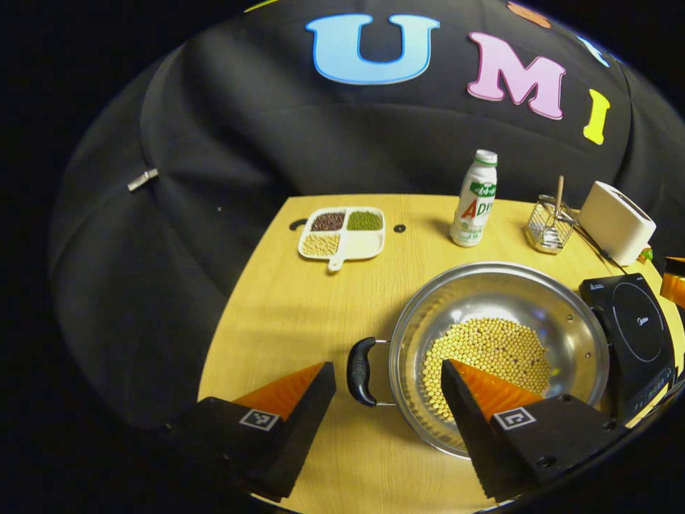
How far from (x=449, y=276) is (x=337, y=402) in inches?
8.73

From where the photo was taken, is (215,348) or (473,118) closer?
(215,348)

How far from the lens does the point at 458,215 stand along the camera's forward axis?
1.204 ft

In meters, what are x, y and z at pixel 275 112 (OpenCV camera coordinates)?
(-0.179, -0.386, 0.428)

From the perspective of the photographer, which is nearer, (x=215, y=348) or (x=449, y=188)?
(x=215, y=348)

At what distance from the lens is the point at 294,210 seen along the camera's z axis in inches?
21.82

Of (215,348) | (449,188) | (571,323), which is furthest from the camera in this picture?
(449,188)

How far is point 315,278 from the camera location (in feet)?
1.236

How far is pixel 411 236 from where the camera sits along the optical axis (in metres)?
0.432

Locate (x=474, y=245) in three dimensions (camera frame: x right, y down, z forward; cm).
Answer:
(25.2, -2.6, 38.7)

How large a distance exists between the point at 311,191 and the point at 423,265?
391 mm

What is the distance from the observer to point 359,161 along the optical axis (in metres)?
0.544

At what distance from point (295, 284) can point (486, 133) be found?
64.1 cm

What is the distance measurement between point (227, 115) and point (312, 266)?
1.604 ft

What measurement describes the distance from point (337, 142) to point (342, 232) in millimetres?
279

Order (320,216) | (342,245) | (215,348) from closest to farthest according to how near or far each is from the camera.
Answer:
(215,348)
(342,245)
(320,216)

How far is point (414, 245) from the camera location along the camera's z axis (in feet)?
1.345

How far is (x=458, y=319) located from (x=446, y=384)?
18.5 centimetres

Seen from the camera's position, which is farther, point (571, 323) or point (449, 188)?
point (449, 188)

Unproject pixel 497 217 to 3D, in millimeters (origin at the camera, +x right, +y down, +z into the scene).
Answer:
(370, -113, 452)

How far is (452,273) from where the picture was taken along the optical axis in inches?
10.09

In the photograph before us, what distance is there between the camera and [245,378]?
250mm

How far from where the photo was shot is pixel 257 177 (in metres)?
0.559
